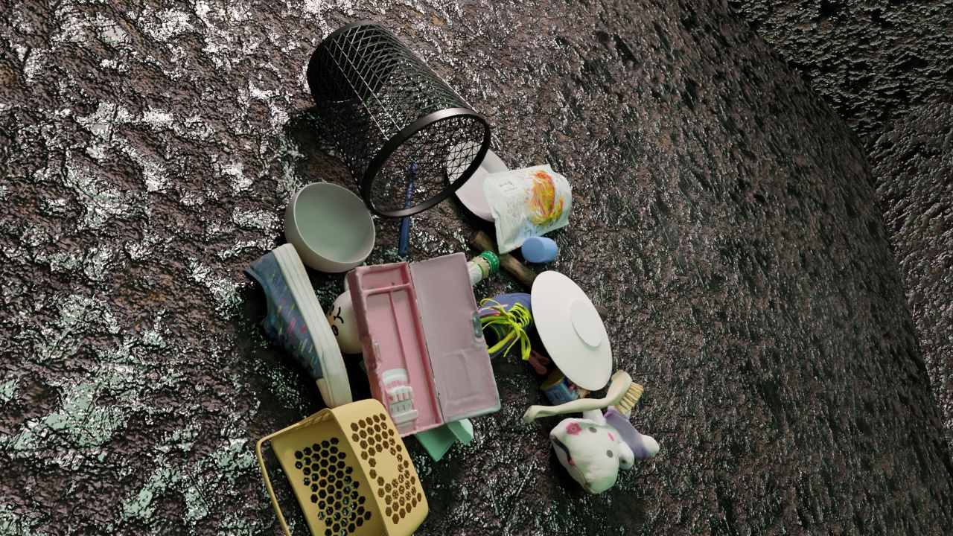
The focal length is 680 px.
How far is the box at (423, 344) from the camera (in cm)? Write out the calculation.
Edge pixels: (401, 262), (440, 425)
Real size across the view ≈ 23.0 cm
Size in pixels = sqrt((440 - 401)^2 + (425 - 262)^2) = 168 px
Distance = focal length * real size / size in pixels = 680 * 23.0 / 168 = 93.1 cm
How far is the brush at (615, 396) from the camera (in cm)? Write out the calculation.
Edge pixels: (525, 422), (631, 379)
Real size across the view ≈ 18.7 cm
Size in pixels = sqrt((631 - 525)^2 + (422 - 379)^2) = 114 px
Distance = focal length * real size / size in pixels = 680 * 18.7 / 114 = 111.5 cm
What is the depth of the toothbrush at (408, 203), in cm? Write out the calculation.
Edge pixels: (413, 162), (401, 257)
Real size across the view ≈ 16.0 cm
Size in pixels = sqrt((413 - 401)^2 + (257 - 162)^2) = 96 px
Distance = focal length * real size / size in pixels = 680 * 16.0 / 96 = 113.3 cm
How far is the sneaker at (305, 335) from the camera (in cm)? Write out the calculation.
Edge pixels: (265, 253), (332, 407)
Real size across the view ≈ 22.1 cm
Size in pixels = sqrt((332 - 265)^2 + (407 - 253)^2) = 168 px
Distance = focal length * real size / size in pixels = 680 * 22.1 / 168 = 89.5 cm
